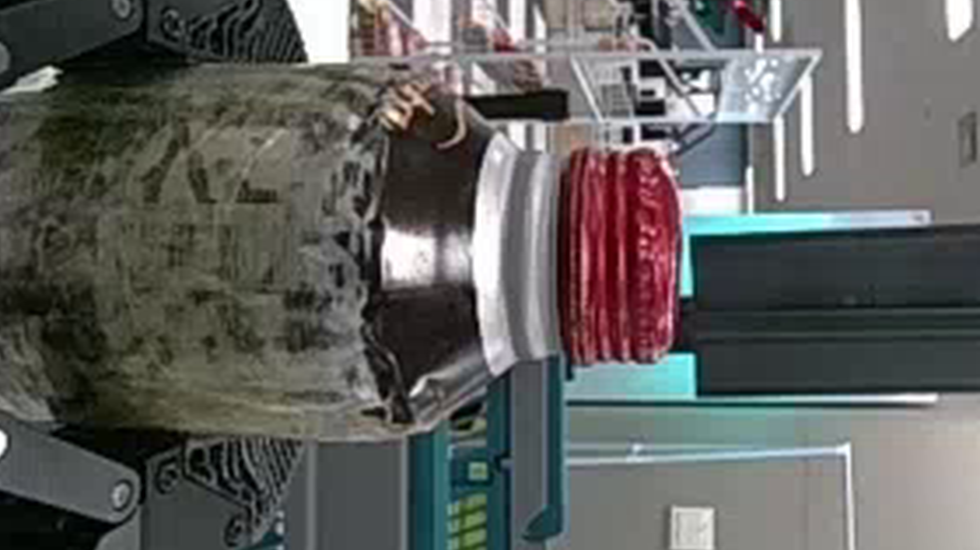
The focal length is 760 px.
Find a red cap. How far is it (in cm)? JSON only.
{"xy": [624, 257], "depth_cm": 13.4}
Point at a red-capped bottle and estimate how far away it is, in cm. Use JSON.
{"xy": [201, 243], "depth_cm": 11.6}
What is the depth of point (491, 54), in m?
1.712
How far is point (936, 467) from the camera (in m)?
2.133
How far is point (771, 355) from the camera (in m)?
1.520
